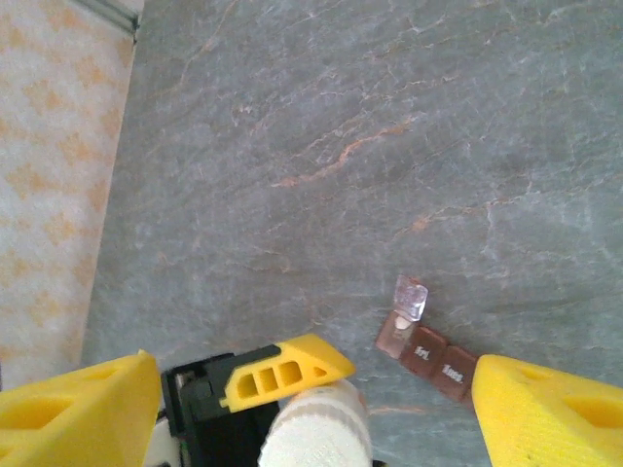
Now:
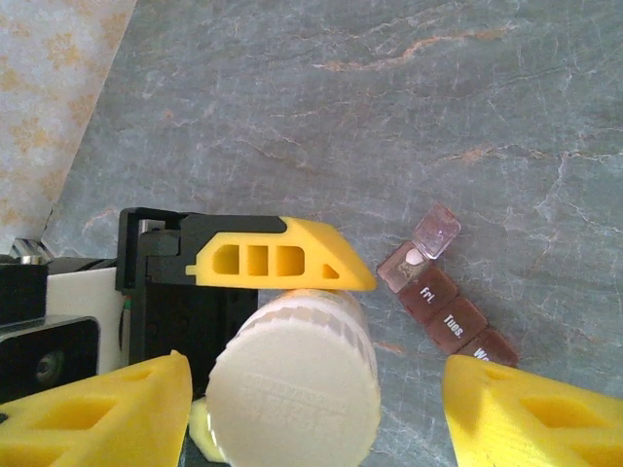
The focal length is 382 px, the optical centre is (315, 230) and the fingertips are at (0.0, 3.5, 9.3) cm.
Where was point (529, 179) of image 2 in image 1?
[469, 231]
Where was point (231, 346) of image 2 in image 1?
[265, 451]
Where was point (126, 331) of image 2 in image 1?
[187, 466]
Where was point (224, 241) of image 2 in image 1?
[241, 373]
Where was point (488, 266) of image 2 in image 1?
[464, 311]
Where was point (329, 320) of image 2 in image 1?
[327, 409]
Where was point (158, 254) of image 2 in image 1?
[197, 399]
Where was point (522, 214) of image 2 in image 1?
[474, 261]
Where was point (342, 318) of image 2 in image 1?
[335, 405]
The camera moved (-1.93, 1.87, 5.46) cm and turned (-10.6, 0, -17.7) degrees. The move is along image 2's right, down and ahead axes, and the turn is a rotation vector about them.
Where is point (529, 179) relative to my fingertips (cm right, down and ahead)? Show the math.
Match in image 1: (469, 231)
Lens distortion: small
With the camera's turn undone = (469, 231) rotated by (10.6, 0, 17.7) degrees = (473, 208)
Disparity in x = 473 − 529 = -56 px
Pixels from centre = 473 − 315 = 158 px
Depth = (focal length × move right − pixels from centre × move ahead) ÷ disparity = (382 × (-1.93) − 158 × 5.46) ÷ (-56) = (-737.26 − 862.68) ÷ (-56) = -1599.94 ÷ (-56) = 28.6 cm
Right of the camera ≈ 16.2 cm
Down from the camera ≈ -3.8 cm
From the fingertips = (right, down, depth) − fingertips = (16.2, -3.8, 28.6) − (0.0, 3.5, 9.3) = (16.2, -7.3, 19.3) cm
Between the fingers? no
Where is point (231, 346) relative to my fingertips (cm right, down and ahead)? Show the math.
Match in image 1: (265, 451)
Lens distortion: too large to triangulate
Estimated depth ≈ 8.9 cm
Right of the camera = (x − centre x) × depth ÷ focal length = (231 − 315) × 8.9 ÷ 382 = -2.0 cm
Down from the camera = (y − centre y) × depth ÷ focal length = (346 − 230) × 8.9 ÷ 382 = 2.7 cm
From the fingertips = (right, down, depth) − fingertips = (-2.0, 2.7, 8.9) − (0.0, 3.5, 9.3) = (-2.0, -0.8, -0.4) cm
Between the fingers? maybe
